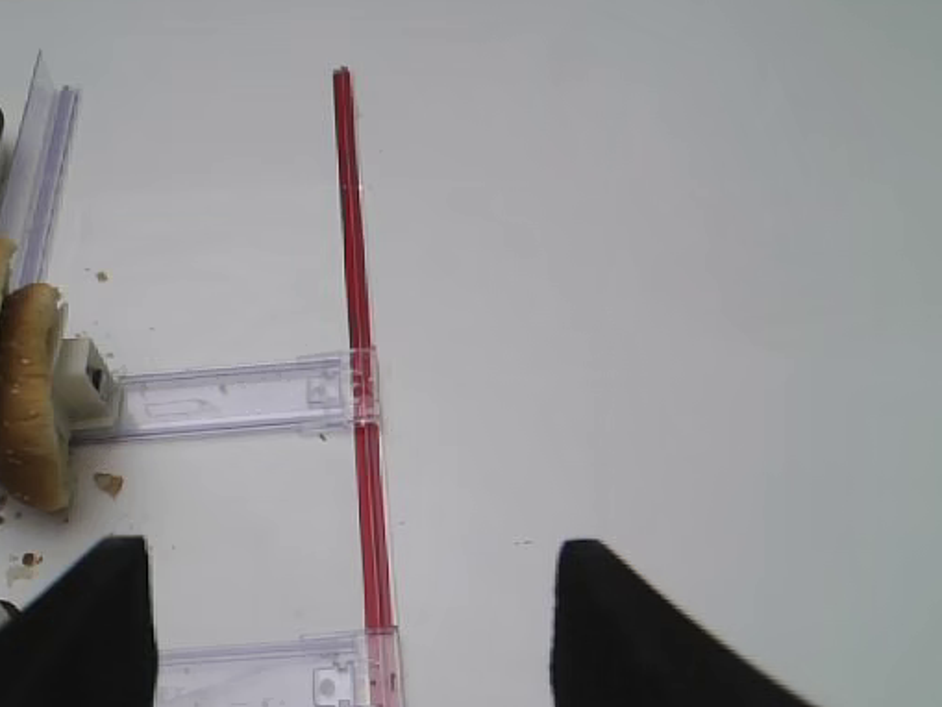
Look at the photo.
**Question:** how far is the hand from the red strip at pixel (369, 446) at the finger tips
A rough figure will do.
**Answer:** 27 centimeters.

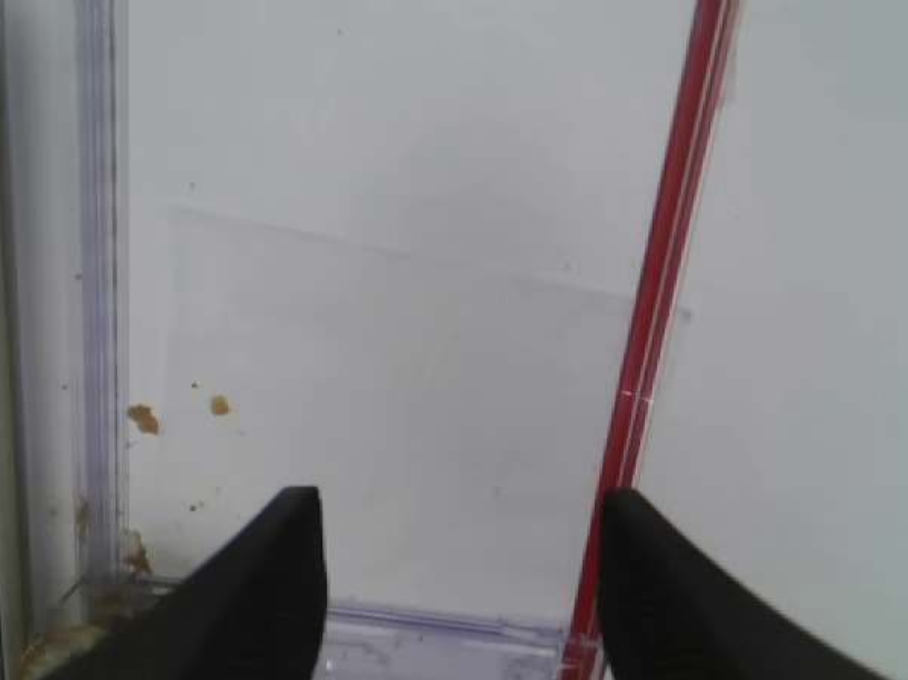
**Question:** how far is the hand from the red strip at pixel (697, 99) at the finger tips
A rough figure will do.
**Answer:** 15 centimeters.

